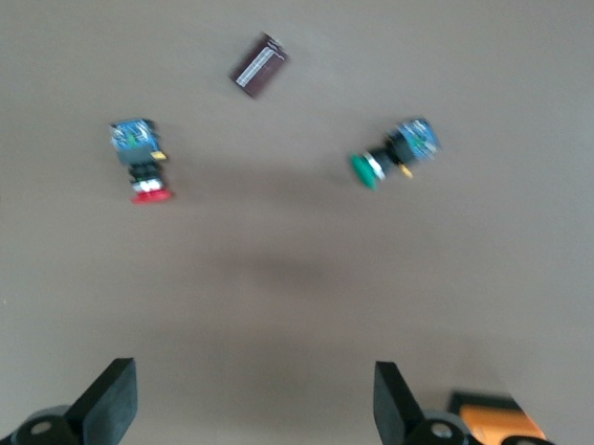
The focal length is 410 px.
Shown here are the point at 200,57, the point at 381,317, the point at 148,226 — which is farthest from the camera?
the point at 381,317

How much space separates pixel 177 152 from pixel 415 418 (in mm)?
350

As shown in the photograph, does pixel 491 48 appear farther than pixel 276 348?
No

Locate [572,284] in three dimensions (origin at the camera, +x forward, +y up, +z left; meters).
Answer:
(0.448, -0.068, -0.301)

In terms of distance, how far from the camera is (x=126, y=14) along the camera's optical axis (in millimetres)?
370

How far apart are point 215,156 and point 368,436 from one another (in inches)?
14.90

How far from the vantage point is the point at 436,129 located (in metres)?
0.403

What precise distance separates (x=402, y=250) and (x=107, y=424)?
356 millimetres

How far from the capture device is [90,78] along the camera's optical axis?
0.383 m

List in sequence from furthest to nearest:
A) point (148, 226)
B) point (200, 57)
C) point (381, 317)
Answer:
point (381, 317), point (148, 226), point (200, 57)

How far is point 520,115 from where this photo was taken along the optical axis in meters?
0.401

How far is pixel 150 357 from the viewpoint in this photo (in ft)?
1.511

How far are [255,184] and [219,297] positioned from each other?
132mm

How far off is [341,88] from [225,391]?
1.184 ft

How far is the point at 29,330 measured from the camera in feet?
1.473

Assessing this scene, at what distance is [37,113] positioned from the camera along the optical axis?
0.390 metres

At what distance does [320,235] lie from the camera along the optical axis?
1.403ft

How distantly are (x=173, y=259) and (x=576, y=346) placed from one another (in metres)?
0.465

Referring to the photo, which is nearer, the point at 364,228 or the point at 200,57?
the point at 200,57

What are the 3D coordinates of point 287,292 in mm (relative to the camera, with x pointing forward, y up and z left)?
(443, -77, 10)

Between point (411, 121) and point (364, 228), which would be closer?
point (411, 121)

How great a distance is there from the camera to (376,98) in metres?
0.394

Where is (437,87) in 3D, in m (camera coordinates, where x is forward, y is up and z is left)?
(0.392, 0.130, -0.135)
